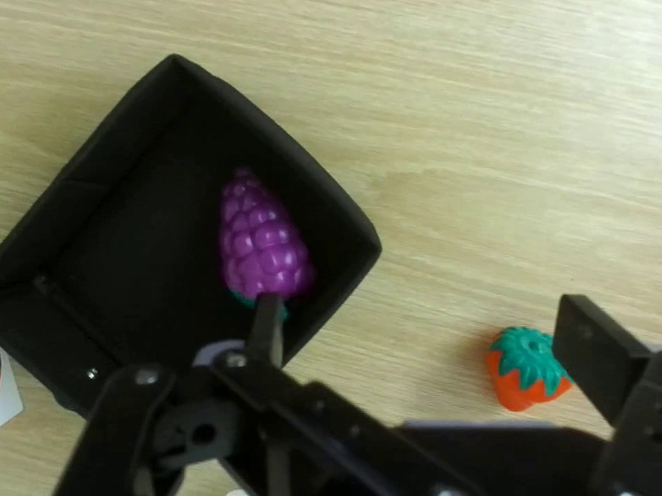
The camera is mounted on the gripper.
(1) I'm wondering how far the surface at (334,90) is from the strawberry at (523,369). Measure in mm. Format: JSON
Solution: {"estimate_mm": 183}
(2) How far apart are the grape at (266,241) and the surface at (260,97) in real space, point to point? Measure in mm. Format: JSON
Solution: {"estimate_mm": 87}
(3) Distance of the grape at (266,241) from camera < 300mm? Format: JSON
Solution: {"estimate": true}
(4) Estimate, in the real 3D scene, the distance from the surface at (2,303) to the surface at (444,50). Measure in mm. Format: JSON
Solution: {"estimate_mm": 277}
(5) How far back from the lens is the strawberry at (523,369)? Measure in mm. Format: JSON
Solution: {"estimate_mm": 265}
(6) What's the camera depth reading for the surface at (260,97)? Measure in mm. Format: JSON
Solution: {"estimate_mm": 286}
